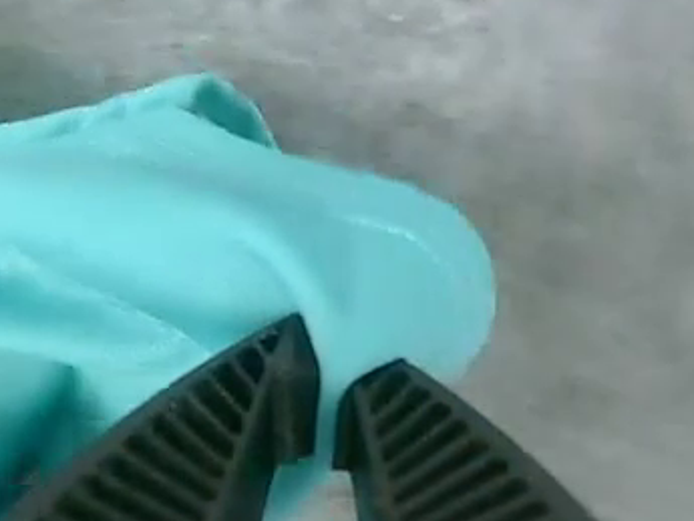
is the teal shirt seen at (119, 236) further away than 100 mm from cam
Yes or no?
yes
Which is closest to the camera between pixel (340, 145) and pixel (190, 473)?
pixel (190, 473)
Pixel (71, 161) and pixel (449, 63): which one is nearer to the camera?
pixel (71, 161)
Looking at this photo, what's the depth of pixel (441, 143) in millimetres? Just the number.
234
What's the depth of pixel (670, 445) in this frame in millimetres? Just the number.
252
Tell me the distance between the camera and pixel (363, 143). (in millimetres) Just the number.
230
Report the point-to-point distance between pixel (449, 63) and the teal shirt seen at (119, 236). (in millimetres) Just the number.
117
